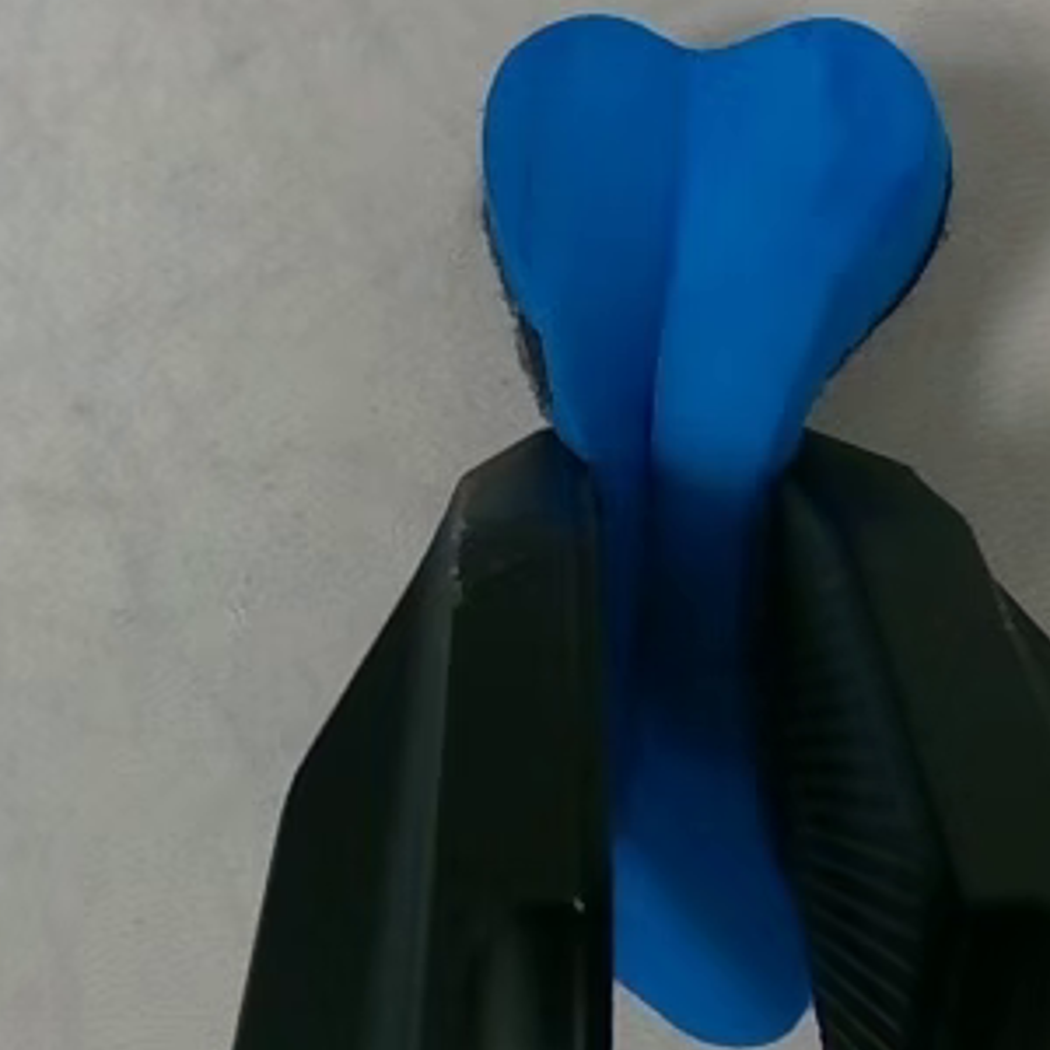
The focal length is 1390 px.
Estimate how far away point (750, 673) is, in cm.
9.0
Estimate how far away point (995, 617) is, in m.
0.072
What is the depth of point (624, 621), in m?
0.089
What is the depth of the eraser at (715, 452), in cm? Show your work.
Physical size: about 6.7 cm
Endpoints: (715, 50), (715, 1041)
Apparent size = 1041 - 50 = 991 px
Depth = focal length * physical size / apparent size = 1390 * 6.7 / 991 = 9.4 cm
